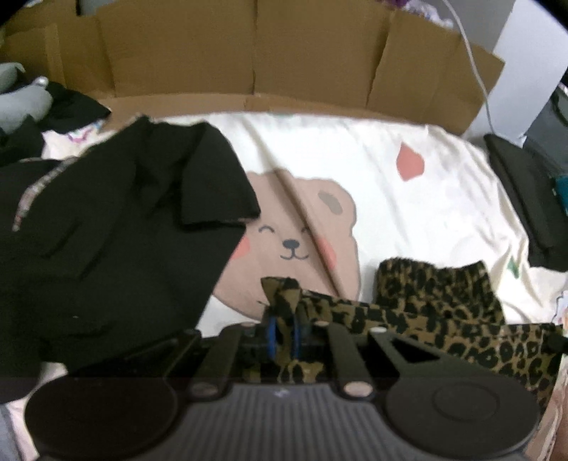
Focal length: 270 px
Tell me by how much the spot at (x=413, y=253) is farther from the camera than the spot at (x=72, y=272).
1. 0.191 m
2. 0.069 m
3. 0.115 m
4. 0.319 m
3
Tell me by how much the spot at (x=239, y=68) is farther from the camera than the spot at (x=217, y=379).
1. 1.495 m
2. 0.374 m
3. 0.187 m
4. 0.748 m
2
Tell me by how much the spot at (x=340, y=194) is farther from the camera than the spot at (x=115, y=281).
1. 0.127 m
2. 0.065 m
1
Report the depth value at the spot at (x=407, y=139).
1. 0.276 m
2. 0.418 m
2
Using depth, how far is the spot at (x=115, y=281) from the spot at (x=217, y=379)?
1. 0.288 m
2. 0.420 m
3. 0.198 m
3
